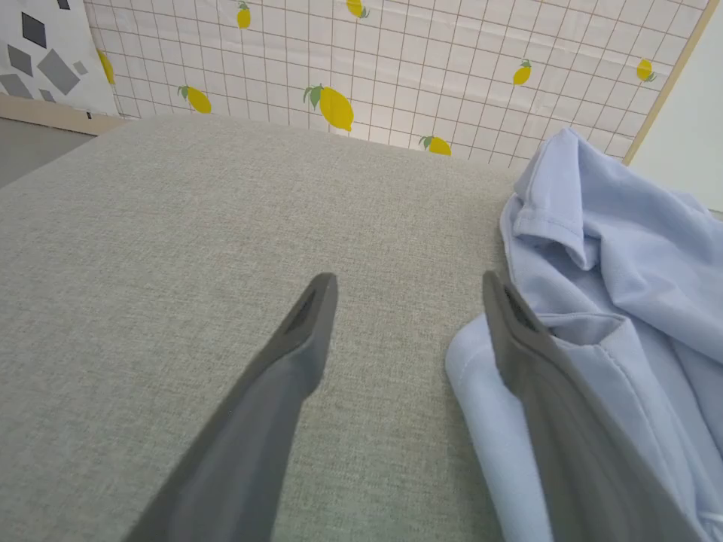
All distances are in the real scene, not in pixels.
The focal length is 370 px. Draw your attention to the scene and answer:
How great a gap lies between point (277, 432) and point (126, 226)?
216 mm

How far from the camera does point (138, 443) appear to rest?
0.469 ft

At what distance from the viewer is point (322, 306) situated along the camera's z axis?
3.74 inches

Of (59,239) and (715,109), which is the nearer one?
(59,239)

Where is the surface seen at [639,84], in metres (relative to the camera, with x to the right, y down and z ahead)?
(0.567, -0.382, 0.672)

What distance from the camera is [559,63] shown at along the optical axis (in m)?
0.682

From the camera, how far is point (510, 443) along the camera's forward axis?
0.409 feet

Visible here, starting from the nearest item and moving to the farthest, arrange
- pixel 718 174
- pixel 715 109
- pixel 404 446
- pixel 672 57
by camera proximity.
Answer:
pixel 404 446
pixel 672 57
pixel 715 109
pixel 718 174

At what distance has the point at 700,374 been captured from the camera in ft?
0.533

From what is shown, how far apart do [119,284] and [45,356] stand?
4.5 cm

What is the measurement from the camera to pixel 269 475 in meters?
0.067

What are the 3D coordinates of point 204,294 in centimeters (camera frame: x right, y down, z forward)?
(-7.9, 1.2, 19.5)

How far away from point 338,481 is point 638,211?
23.9 cm

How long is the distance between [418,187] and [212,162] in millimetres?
166

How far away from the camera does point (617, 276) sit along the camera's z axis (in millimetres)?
194

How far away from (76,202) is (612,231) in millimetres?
346

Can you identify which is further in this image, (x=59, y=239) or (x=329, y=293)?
(x=59, y=239)

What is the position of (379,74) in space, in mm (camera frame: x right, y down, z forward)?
(39, -424, 771)

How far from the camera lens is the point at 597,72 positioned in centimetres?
67.7

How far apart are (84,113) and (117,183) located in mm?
964

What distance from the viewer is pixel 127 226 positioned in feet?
0.769

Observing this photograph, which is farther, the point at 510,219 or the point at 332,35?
the point at 332,35

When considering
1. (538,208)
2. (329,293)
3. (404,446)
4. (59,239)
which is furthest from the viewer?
(59,239)
